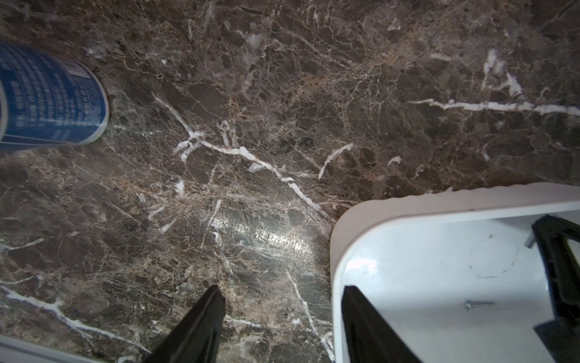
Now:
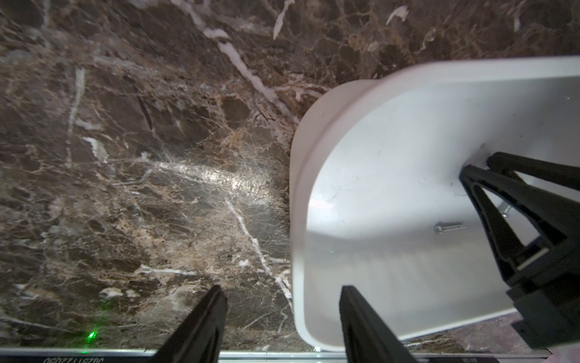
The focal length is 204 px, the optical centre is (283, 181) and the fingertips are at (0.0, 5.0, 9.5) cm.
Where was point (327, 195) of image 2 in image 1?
[360, 271]
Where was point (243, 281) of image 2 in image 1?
[294, 337]
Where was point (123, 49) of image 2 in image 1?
[241, 189]
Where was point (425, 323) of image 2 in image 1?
out of view
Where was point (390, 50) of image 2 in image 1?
[393, 178]
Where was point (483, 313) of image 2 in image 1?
out of view
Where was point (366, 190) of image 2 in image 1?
[392, 269]
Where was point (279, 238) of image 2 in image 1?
[323, 303]
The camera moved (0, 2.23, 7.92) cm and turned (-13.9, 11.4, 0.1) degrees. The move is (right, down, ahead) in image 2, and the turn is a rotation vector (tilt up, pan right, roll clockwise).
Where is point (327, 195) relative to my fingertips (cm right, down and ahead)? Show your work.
Match in image 1: (360, 271)
Lens distortion: small, but non-square pixels can throw off triangulation
Depth by eye ≈ 15.6 cm
Right of the camera = (x - centre x) · depth / focal length = (327 - 283) · 15.6 / 204 = 3.4 cm
Down from the camera = (y - centre y) · depth / focal length = (195 - 181) · 15.6 / 204 = 1.1 cm
Offset = (right, down, depth) - fingertips = (3.4, 1.1, 15.6) - (0.0, 5.0, 9.5) = (3.4, -3.9, 6.1) cm
Is that point where the fingertips would close? no
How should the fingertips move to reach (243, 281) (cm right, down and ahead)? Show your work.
Match in image 1: (294, 337)
Lens distortion: small, but non-square pixels can throw off triangulation
Depth by eye ≈ 18.6 cm
Right of the camera ≈ -3.7 cm
Down from the camera ≈ 8.5 cm
Offset = (right, down, depth) - fingertips = (-3.7, 8.5, 18.6) - (0.0, 5.0, 9.5) = (-3.7, 3.5, 9.1) cm
Is that point where the fingertips would close? no
